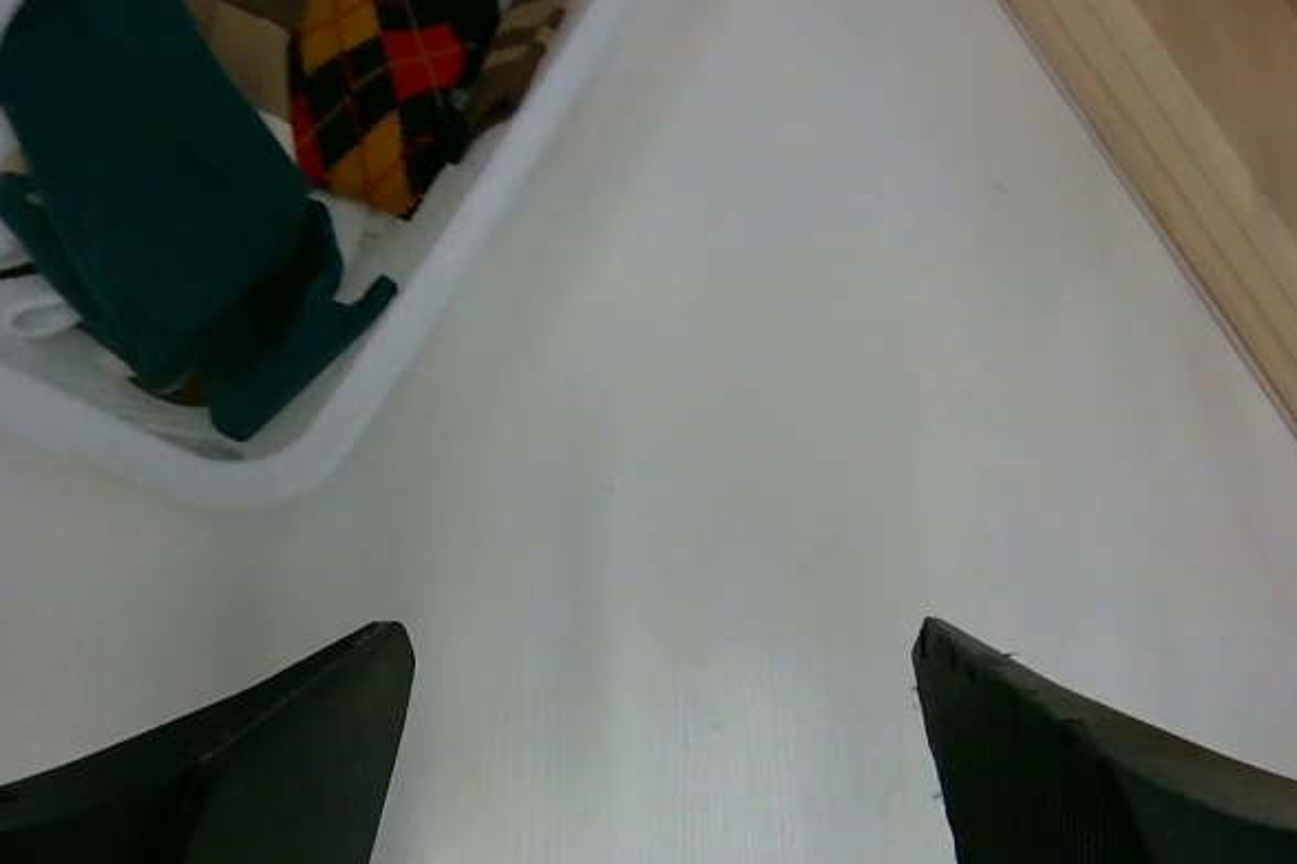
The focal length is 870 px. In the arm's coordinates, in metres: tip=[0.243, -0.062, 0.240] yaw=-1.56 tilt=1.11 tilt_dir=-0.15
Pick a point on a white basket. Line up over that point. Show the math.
White basket: at (49, 392)
Going straight down, the gripper lands at: (497, 686)
Error right in the image ~ -0.138 m
Error up in the image ~ 0.075 m
Image right, in the arm's axes = (cos(yaw), sin(yaw)) = (cos(-1.56), sin(-1.56)) = (0.011, -1.000)
Image up, in the arm's axes = (-sin(yaw), cos(yaw)) = (1.000, 0.011)
Move = error right * image right + error up * image up = -0.138 * (0.011, -1.000) + 0.075 * (1.000, 0.011) = (0.073, 0.139) m
Goal = tip + move = (0.243, -0.062) + (0.073, 0.139) = (0.316, 0.077) m
Length of the move = sqrt(0.073**2 + 0.139**2) = 0.157 m
Lined up before moving (within 0.02 m)? 0.157 >= 0.02, so no
